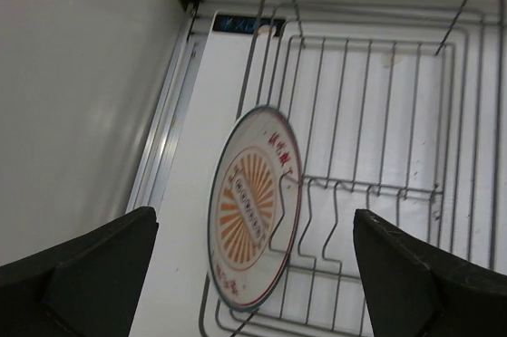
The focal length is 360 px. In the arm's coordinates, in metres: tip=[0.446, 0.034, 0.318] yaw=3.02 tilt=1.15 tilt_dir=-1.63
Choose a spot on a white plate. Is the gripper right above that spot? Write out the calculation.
White plate: at (255, 197)
Going straight down, the gripper lands at: (300, 252)
Offset right in the image ~ -0.038 m
Offset up in the image ~ 0.051 m
Image right, in the arm's axes = (cos(yaw), sin(yaw)) = (cos(3.02), sin(3.02)) = (-0.993, 0.121)
Image up, in the arm's axes = (-sin(yaw), cos(yaw)) = (-0.121, -0.993)
Move = offset right * image right + offset up * image up = -0.038 * (-0.993, 0.121) + 0.051 * (-0.121, -0.993) = (0.032, -0.055) m
New position = tip + move = (0.446, 0.034) + (0.032, -0.055) = (0.478, -0.021) m
Distance to move = sqrt(0.032**2 + (-0.055)**2) = 0.064 m
Lined up (within 0.02 m)? 0.064 >= 0.02, so no
